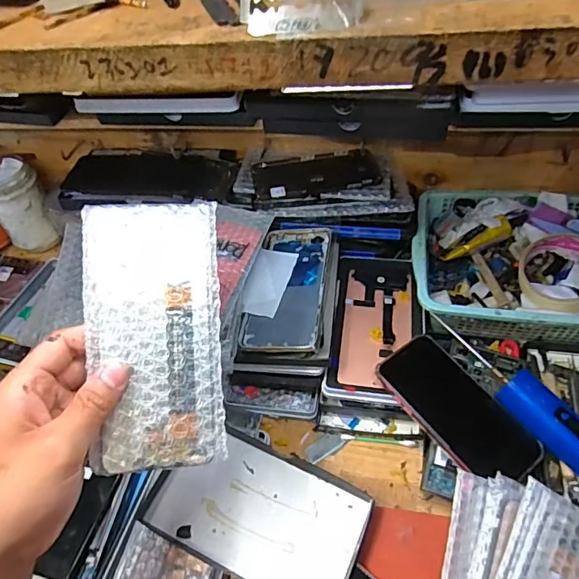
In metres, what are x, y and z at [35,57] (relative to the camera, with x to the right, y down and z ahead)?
(-0.098, -0.090, 0.186)

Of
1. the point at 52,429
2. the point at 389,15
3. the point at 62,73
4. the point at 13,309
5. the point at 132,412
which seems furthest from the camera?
the point at 13,309

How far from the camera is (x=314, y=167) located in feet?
1.778

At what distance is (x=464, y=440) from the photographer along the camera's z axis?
0.429 m

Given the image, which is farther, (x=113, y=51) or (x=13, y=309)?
(x=13, y=309)

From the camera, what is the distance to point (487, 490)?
0.337 m

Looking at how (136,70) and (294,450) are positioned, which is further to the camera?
(294,450)

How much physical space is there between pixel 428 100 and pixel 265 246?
0.226 metres

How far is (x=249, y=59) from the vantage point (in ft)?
0.567

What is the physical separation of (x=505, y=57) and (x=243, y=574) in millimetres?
402

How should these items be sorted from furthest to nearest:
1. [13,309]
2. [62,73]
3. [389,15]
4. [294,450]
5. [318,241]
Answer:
[13,309]
[318,241]
[294,450]
[62,73]
[389,15]

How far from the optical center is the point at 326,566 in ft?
1.285

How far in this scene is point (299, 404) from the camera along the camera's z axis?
1.628 ft

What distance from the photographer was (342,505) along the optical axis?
0.420m

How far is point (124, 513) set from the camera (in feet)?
1.444

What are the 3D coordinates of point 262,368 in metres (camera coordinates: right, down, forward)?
(-0.026, 0.076, 0.465)

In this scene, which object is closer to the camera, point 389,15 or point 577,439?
point 389,15

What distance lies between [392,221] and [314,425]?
0.785 ft

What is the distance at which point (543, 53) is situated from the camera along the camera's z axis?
15.7 centimetres

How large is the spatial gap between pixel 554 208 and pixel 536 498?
0.361 meters

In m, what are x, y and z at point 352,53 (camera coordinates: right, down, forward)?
(0.022, -0.081, 0.165)

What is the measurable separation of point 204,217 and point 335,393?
0.233m

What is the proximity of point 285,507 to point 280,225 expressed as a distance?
0.989ft
